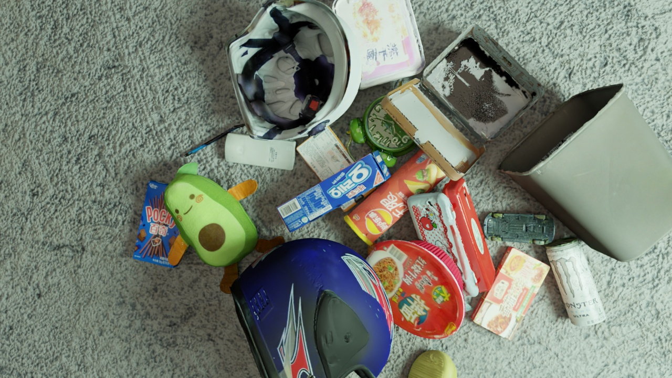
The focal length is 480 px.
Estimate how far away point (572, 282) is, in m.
0.812
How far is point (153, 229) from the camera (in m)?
0.925
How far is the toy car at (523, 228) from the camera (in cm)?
86.3
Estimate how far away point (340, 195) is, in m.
0.829
